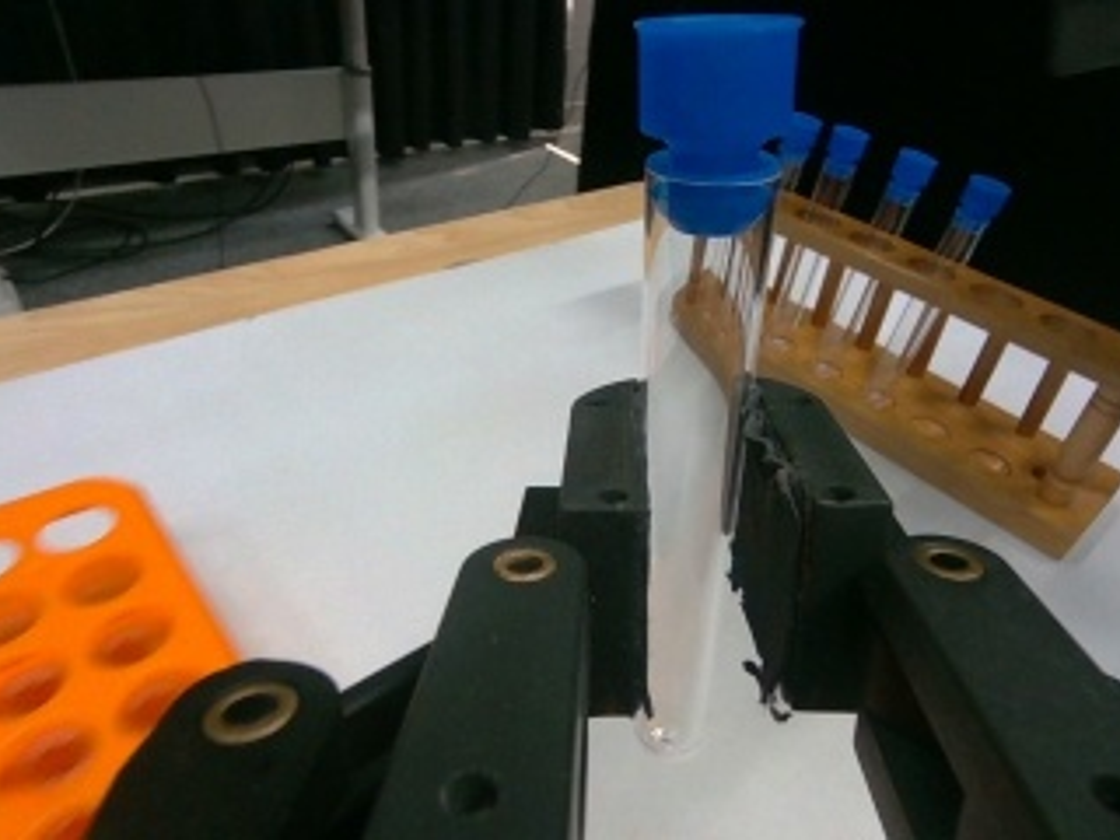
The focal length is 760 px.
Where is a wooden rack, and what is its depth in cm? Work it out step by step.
Position in the image: (1034, 481)
Edges: (910, 466), (992, 277)
Span in the image = sqrt((992 - 910)**2 + (466 - 277)**2) = 206 px
True span ~ 9.0 cm
Distance from the camera = focal length * true span / span in the image = 760 * 9.0 / 206 = 33.2 cm
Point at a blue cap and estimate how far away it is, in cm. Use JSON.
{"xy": [715, 57], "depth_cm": 6.8}
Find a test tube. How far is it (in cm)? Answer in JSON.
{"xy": [904, 355], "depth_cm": 38.4}
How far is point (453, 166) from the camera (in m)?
2.355
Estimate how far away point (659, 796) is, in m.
0.215
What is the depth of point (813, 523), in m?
0.074
